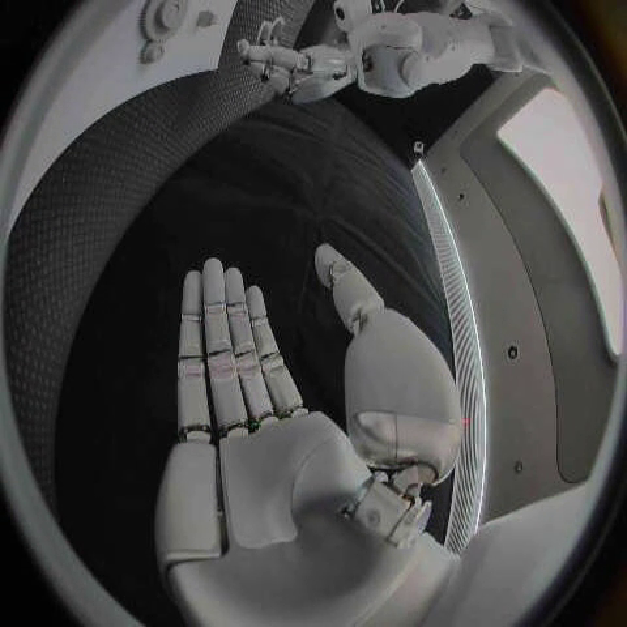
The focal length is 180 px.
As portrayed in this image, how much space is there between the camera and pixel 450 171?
1.841 meters

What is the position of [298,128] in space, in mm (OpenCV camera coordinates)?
(-77, -1159, 1093)

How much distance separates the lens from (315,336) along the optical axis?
0.695 metres

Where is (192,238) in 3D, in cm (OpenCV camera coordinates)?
(-42.4, -22.1, 54.3)

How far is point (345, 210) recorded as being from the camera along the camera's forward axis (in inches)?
41.04

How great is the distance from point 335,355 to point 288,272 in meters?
0.338

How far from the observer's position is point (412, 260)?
1.349m

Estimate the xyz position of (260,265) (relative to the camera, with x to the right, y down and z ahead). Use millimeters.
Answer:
(-185, -148, 659)

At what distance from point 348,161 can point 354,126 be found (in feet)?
3.194

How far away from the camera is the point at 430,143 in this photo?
2070mm

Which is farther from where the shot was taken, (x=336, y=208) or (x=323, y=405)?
(x=336, y=208)

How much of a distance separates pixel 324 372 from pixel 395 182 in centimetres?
199.2

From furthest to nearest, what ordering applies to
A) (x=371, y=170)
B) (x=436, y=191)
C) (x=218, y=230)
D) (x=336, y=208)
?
(x=436, y=191) → (x=371, y=170) → (x=336, y=208) → (x=218, y=230)

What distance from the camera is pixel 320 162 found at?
1.076m

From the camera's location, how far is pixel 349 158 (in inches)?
51.75

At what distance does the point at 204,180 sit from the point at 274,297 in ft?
1.781

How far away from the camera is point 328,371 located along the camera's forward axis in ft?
2.233

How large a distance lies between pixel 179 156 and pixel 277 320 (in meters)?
0.499

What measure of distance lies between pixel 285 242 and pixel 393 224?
43.70 inches

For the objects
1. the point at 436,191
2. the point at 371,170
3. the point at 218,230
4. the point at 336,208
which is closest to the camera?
the point at 218,230

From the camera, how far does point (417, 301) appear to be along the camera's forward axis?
4.014ft

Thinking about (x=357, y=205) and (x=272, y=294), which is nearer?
(x=272, y=294)

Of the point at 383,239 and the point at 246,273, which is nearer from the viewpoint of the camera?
the point at 246,273
